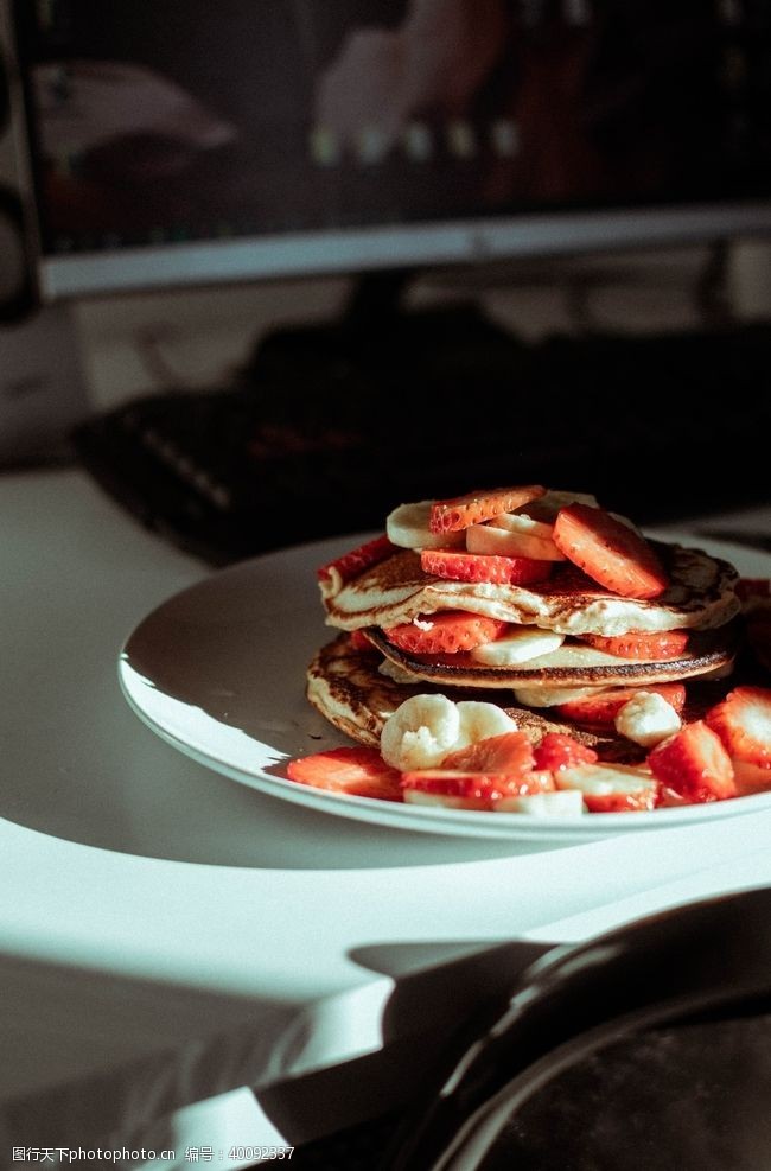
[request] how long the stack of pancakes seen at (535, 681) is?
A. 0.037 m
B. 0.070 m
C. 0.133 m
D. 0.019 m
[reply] C
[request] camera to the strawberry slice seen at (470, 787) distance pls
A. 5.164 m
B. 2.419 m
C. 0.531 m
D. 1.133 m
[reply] C
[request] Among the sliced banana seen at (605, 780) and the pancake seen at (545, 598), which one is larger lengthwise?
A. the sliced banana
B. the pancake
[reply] B
